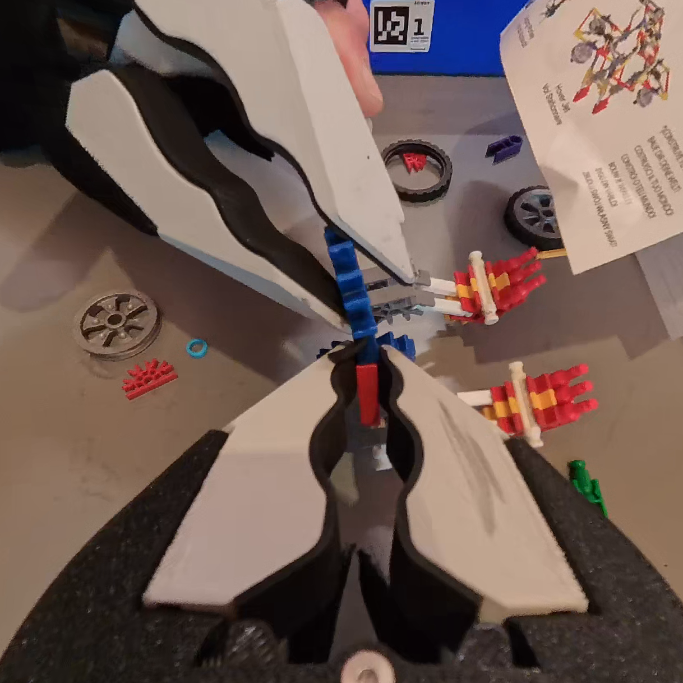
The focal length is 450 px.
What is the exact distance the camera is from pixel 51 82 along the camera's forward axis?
140mm

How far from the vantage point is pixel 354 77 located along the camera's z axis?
13.2 cm

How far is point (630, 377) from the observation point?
204 millimetres

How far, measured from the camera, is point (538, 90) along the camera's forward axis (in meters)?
0.172

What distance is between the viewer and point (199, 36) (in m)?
0.113

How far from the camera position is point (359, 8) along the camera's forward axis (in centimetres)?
16.5

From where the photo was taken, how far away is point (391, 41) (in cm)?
32.6

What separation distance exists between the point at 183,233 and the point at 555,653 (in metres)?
0.126

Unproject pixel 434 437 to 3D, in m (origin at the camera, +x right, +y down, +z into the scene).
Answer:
(0.020, 0.021, 0.091)

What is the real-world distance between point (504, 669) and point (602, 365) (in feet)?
0.638

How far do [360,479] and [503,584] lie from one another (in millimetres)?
125

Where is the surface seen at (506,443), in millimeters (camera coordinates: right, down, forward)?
(34, 22, 89)

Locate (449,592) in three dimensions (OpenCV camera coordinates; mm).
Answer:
(16, 38, 62)

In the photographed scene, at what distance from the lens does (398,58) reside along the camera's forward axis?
1.100ft

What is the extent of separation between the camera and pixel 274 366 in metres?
0.214
